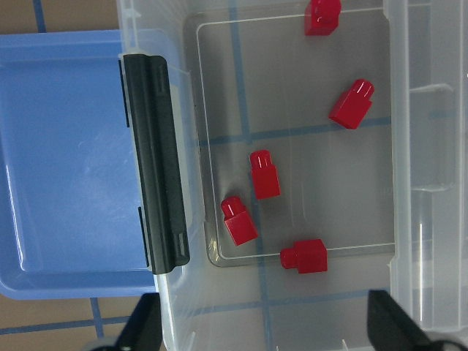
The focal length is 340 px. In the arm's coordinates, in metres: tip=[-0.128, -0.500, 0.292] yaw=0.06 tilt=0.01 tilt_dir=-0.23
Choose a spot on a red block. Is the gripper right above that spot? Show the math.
Red block: at (348, 112)
Going straight down, the gripper lands at: (244, 194)
Gap right in the picture: about 0.122 m
Gap up in the picture: about 0.101 m
Picture right, in the arm's axes = (cos(yaw), sin(yaw)) = (cos(0.06), sin(0.06)) = (0.998, 0.060)
Picture up, in the arm's axes = (-sin(yaw), cos(yaw)) = (-0.060, 0.998)
Move = gap right * picture right + gap up * picture up = 0.122 * (0.998, 0.060) + 0.101 * (-0.060, 0.998) = (0.116, 0.108) m
Target = tip + move = (-0.128, -0.500) + (0.116, 0.108) = (-0.012, -0.392) m
Distance to move = sqrt(0.116^2 + 0.108^2) = 0.158 m
Lined up (within 0.02 m)? 0.158 >= 0.02, so no
